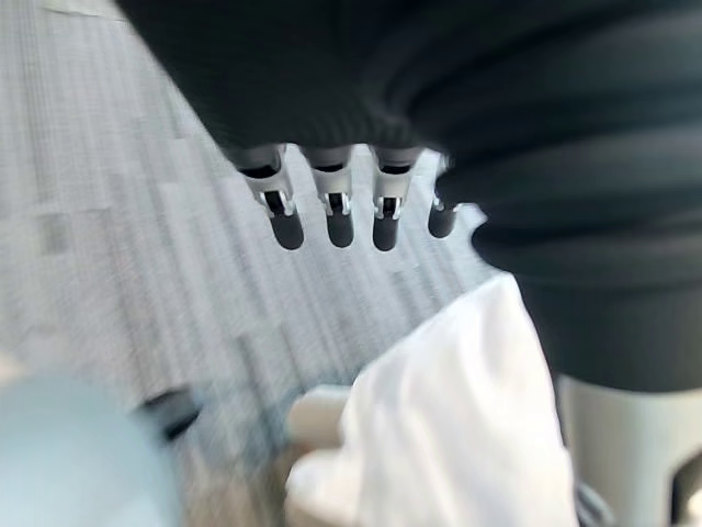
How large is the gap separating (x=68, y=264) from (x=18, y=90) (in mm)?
324

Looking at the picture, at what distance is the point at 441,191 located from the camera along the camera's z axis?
73 mm

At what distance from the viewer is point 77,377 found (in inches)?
17.16

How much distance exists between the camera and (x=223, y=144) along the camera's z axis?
0.095m

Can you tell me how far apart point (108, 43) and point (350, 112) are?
0.831m

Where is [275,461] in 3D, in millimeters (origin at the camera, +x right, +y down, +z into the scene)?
(-124, 277, 491)

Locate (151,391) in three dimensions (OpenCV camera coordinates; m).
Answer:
(-0.289, 0.163, 0.462)

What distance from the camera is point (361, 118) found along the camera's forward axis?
7.6 centimetres

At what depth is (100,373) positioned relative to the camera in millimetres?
446

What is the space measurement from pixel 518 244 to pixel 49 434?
0.268 metres

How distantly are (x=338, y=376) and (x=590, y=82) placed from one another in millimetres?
571

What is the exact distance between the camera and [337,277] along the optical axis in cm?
64.6

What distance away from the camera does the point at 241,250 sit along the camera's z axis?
0.584 metres

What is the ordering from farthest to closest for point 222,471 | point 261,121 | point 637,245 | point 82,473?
point 222,471 → point 82,473 → point 261,121 → point 637,245

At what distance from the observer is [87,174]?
1.736 ft

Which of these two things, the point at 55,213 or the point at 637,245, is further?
the point at 55,213

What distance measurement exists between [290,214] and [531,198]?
0.371ft

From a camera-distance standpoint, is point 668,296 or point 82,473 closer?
point 668,296

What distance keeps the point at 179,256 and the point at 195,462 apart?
305 mm

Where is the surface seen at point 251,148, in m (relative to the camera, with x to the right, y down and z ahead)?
(-0.032, -0.037, 0.097)

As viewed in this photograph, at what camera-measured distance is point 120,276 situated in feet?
1.628

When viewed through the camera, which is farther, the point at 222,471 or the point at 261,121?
the point at 222,471

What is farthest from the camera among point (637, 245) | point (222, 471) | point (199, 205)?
point (199, 205)
